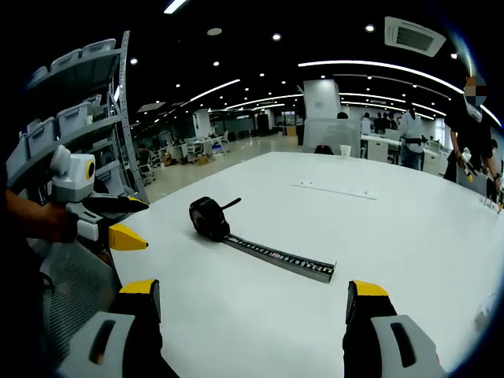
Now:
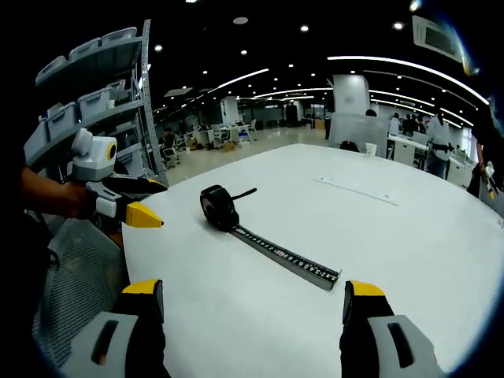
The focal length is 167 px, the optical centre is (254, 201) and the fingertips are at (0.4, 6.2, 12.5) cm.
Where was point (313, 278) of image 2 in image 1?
[310, 273]
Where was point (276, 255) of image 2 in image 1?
[272, 258]
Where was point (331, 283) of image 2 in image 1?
[329, 276]
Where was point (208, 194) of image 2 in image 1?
[198, 206]
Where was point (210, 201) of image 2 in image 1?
[201, 212]
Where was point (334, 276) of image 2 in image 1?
[330, 269]
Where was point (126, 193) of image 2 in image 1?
[107, 213]
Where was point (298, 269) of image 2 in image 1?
[295, 268]
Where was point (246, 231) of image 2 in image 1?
[238, 239]
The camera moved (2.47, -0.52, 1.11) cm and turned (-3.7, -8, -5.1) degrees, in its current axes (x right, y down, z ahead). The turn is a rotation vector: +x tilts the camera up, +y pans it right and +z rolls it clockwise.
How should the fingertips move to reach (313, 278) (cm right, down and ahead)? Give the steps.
In image 1: (310, 273)
Lens distortion: large, but it mostly cancels out here
Without the rotation = (310, 273) rotated by (3.7, 8, 5.1) degrees = (329, 270)
Shift in x = 329 - 313 = 16 px
Pixels from centre = 329 - 254 = 75 px
Depth = (focal length * move right - pixels from centre * move ahead) / shift = (167 * 2.47 - 75 * 1.11) / 16 = (412.49 - 83.25) / 16 = 329.24 / 16 = 20.6 cm
Right of the camera ~ 8.2 cm
Down from the camera ~ 10.7 cm
Offset = (right, down, depth) - fingertips = (8.2, 10.7, 20.6) - (0.4, 6.2, 12.5) = (7.8, 4.5, 8.1) cm
Between the fingers? no
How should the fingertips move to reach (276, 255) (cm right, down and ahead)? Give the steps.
In image 1: (272, 258)
Lens distortion: small
Without the rotation = (272, 258) rotated by (3.7, 8, 5.1) degrees = (291, 250)
Shift in x = 291 - 276 = 15 px
Pixels from centre = 291 - 254 = 37 px
Depth = (focal length * move right - pixels from centre * move ahead) / shift = (167 * 2.47 - 37 * 1.11) / 15 = (412.49 - 41.07) / 15 = 371.42 / 15 = 24.8 cm
Right of the camera ~ 3.4 cm
Down from the camera ~ 8.3 cm
Offset = (right, down, depth) - fingertips = (3.4, 8.3, 24.8) - (0.4, 6.2, 12.5) = (3.0, 2.1, 12.3) cm
Between the fingers? no
